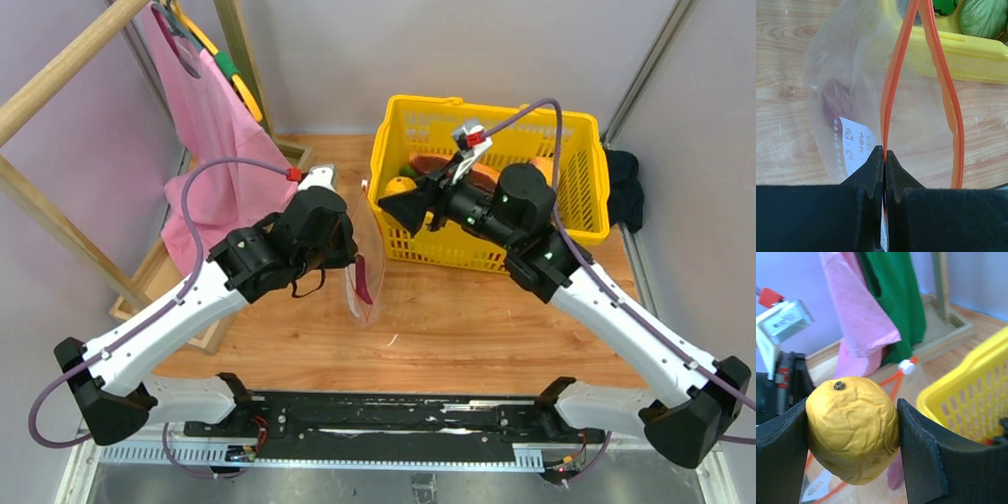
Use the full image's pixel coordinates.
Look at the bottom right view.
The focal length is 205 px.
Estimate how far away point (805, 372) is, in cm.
21.6
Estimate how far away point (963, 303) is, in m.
0.693
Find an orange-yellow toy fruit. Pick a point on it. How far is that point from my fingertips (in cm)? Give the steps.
Where the fingertips would meet: pixel (855, 403), depth ≈ 14.9 cm
Orange-yellow toy fruit: pixel (850, 420), depth ≈ 10.8 cm
Forward = object depth - fingertip depth = 10.8 - 14.9 = -4.1 cm
Right of the fingertips ≈ -0.1 cm
Down from the fingertips ≈ 0.3 cm
Straight-line distance = √(forward² + right² + down²) = √((-4.1)² + (-0.1)² + 0.3²) = 4.1 cm
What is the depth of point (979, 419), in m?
0.365
